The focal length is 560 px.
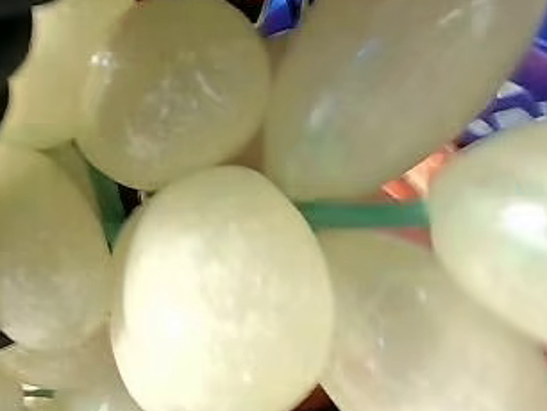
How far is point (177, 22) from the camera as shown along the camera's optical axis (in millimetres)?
85

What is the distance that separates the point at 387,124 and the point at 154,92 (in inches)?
1.35

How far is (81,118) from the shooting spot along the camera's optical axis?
0.089 m

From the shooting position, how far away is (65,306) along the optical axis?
86mm

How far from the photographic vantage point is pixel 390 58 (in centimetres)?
8.7

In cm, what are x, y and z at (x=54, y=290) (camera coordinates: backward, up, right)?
(-8.5, -1.3, -3.4)

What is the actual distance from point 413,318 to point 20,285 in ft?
0.203

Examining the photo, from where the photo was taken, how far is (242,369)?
0.077 metres

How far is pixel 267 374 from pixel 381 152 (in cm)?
3.7

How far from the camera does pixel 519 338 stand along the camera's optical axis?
3.66 inches

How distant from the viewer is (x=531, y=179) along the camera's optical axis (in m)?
0.091

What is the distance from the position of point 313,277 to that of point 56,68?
1.98 inches

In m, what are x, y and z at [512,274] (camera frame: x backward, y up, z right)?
(-0.087, -0.010, 0.033)

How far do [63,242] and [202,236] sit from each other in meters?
0.024

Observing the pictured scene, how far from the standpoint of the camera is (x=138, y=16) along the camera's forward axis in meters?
0.085

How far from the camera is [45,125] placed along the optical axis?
0.288 feet

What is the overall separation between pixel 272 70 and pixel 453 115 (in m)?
0.027

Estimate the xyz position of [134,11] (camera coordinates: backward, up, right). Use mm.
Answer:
(-85, 28, -20)
